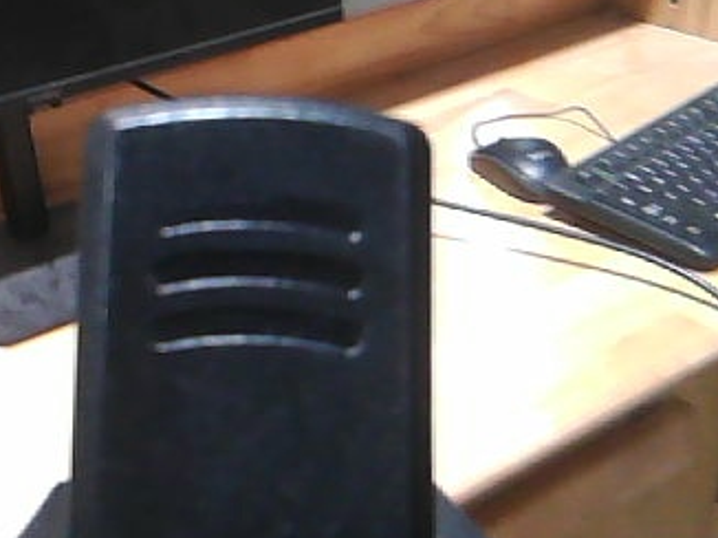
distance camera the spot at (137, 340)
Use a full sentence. The camera is separated from the spot at (137, 340) by 9.1 cm.
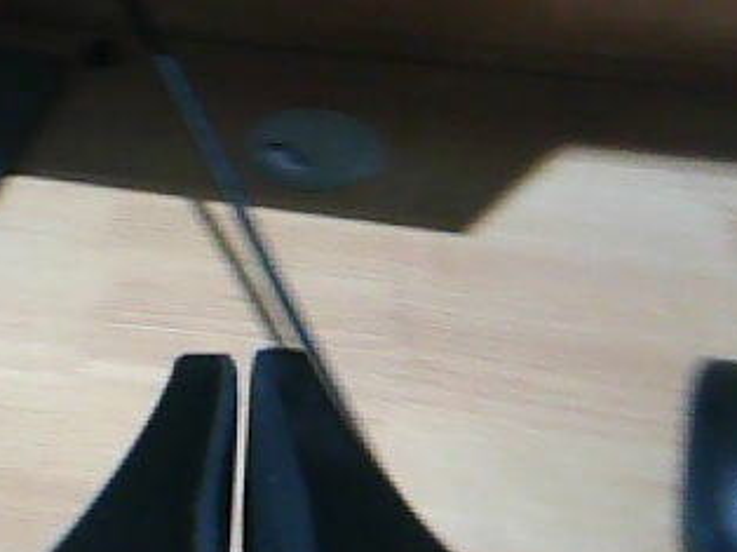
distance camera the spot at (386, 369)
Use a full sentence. The camera is separated from the spot at (386, 369) by 44.7 cm.
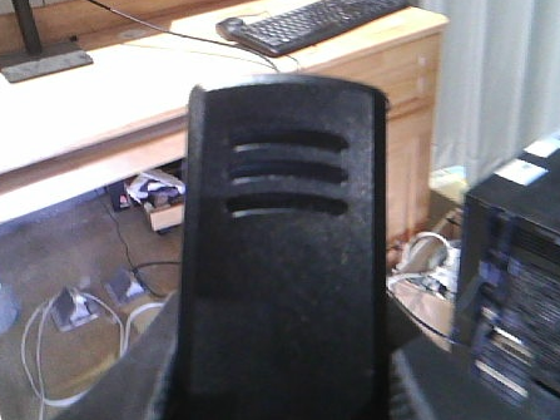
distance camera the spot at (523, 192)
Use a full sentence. The camera is separated from the spot at (523, 192) by 105.4 cm.
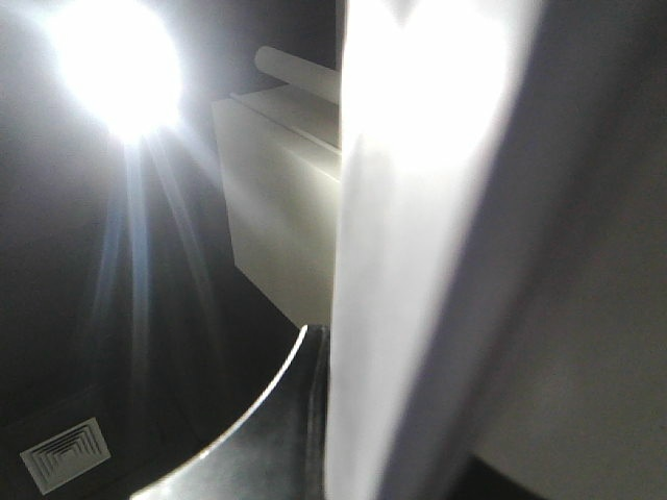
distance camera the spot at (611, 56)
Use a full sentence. The camera is separated from the spot at (611, 56) by 7.0 cm.
